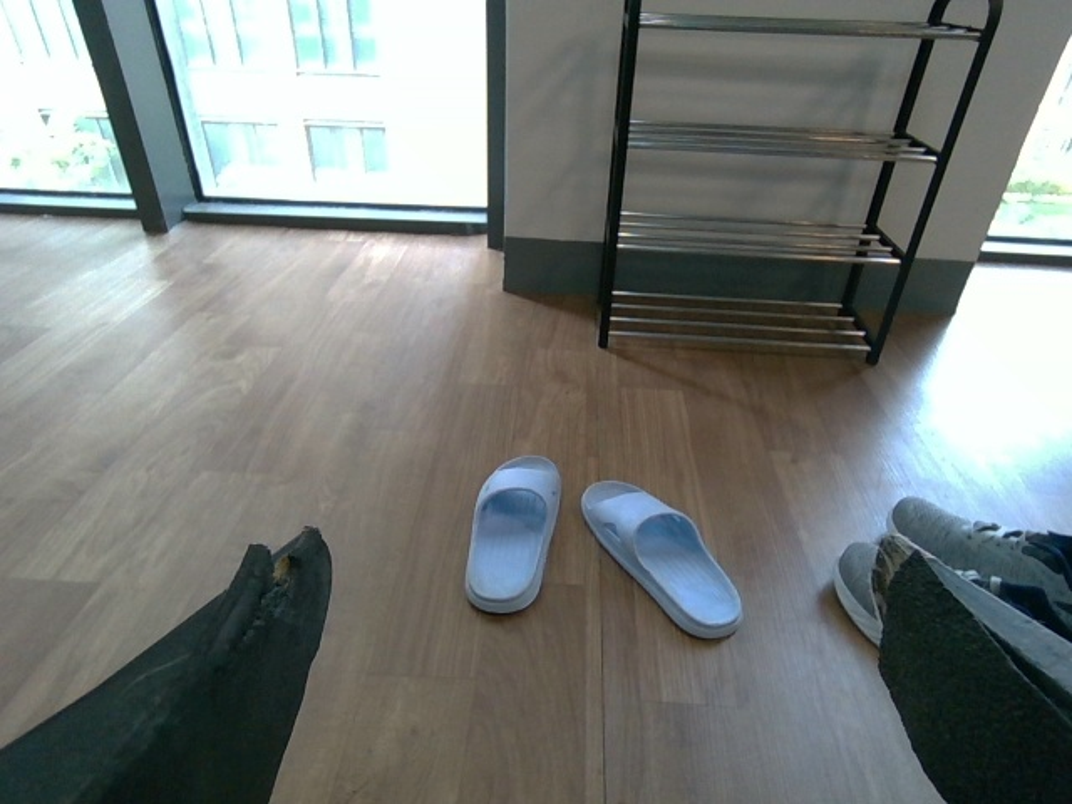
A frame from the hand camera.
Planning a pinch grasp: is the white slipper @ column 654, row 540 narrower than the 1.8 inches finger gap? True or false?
False

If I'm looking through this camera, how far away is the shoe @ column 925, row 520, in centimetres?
71.9 centimetres or so.

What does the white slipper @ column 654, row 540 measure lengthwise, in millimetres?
Best guess, 228 millimetres.

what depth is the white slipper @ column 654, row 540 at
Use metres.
0.740 metres from the camera.

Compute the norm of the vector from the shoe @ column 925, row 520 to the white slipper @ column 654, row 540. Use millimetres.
About 294 millimetres apart.

